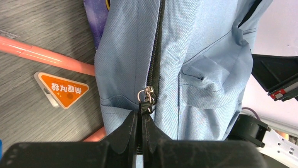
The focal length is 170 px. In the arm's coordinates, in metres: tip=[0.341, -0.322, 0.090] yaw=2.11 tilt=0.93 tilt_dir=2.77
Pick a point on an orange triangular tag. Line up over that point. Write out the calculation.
Orange triangular tag: at (64, 90)
Where the gripper would land: (121, 106)
Offset right in the picture: about -0.037 m
Offset up in the picture: about 0.018 m
Picture right, in the arm's axes = (cos(yaw), sin(yaw)) = (cos(2.11), sin(2.11)) = (-0.513, 0.858)
Picture up, in the arm's axes = (-sin(yaw), cos(yaw)) = (-0.858, -0.513)
Move = offset right * picture right + offset up * picture up = -0.037 * (-0.513, 0.858) + 0.018 * (-0.858, -0.513) = (0.004, -0.041) m
Target = tip + move = (0.341, -0.322) + (0.004, -0.041) = (0.345, -0.363) m
Distance to move = sqrt(0.004^2 + (-0.041)^2) = 0.041 m
Lined up to begin with (within 0.02 m)? 0.041 >= 0.02, so no
